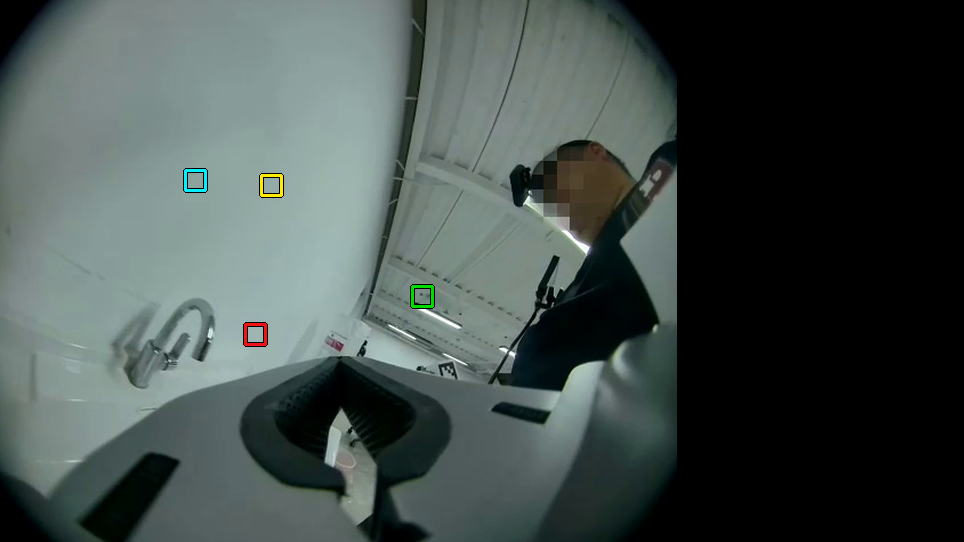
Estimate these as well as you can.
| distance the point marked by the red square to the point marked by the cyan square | 25.3 in |
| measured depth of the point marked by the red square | 27.5 in |
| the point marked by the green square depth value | 151.8 in |
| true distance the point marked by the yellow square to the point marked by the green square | 163.2 in |
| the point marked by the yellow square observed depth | 17.9 in |
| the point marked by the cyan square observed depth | 10.6 in |
